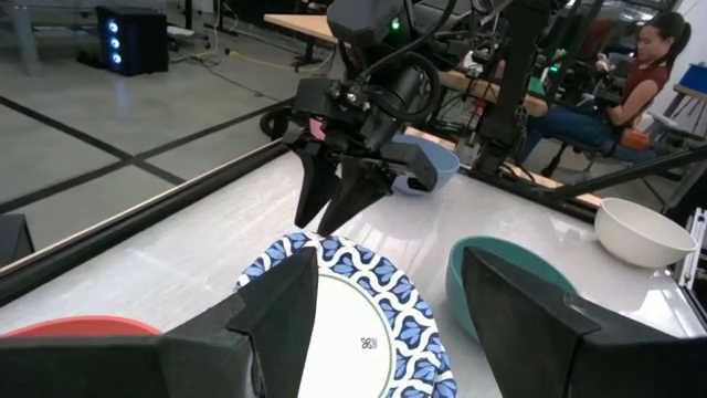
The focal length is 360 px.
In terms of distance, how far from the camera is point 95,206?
5.329ft

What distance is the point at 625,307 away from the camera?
1.751 feet

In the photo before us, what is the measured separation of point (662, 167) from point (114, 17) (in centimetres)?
348.7

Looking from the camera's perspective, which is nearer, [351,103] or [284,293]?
[284,293]

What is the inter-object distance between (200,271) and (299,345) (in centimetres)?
36.3

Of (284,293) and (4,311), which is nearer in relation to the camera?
(284,293)

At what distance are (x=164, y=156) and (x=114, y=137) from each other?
1.186ft

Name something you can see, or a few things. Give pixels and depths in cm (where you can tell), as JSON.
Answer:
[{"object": "plate", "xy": [354, 321]}, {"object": "person", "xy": [646, 66], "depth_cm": 193.1}]

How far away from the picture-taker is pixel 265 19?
2.049 meters

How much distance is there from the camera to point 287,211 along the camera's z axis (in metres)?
0.552

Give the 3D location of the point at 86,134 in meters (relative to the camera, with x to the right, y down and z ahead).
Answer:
(-1.611, -0.409, 2.110)

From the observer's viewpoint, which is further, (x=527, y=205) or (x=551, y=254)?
(x=527, y=205)

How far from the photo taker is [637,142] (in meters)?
2.483

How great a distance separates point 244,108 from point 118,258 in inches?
113.00

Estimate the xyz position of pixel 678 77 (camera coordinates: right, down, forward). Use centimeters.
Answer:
(274.6, -106.6, 302.2)

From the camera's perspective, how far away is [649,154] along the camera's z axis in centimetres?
268.5

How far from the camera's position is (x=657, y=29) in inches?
73.52

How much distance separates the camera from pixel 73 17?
8.968ft
